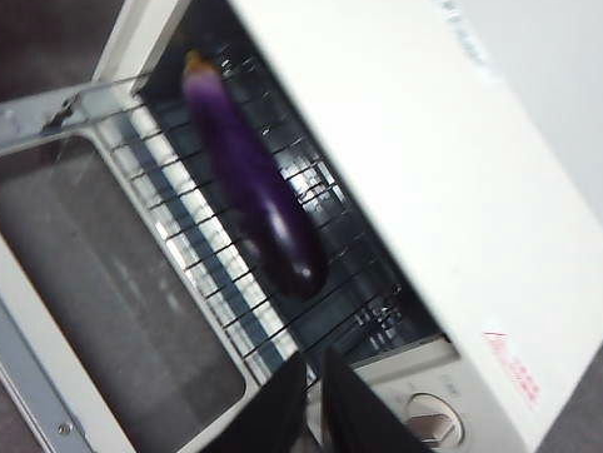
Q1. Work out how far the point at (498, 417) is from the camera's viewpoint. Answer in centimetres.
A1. 29.9 cm

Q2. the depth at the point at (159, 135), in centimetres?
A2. 44.4 cm

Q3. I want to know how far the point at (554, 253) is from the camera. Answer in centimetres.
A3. 37.8 cm

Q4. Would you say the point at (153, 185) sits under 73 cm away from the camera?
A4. yes

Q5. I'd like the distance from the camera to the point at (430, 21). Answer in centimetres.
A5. 40.5 cm

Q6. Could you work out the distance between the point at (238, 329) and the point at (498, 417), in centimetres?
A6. 20.7 cm

